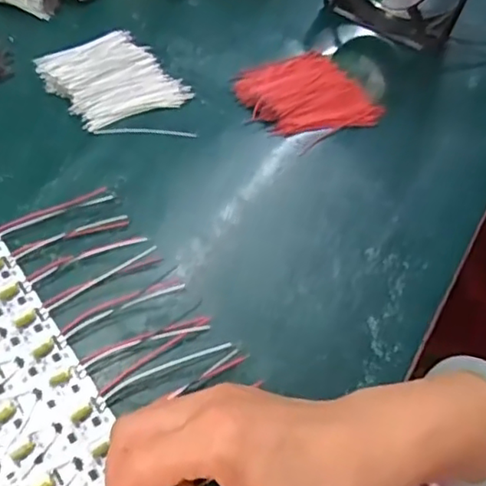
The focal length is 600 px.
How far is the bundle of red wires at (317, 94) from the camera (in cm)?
50.9
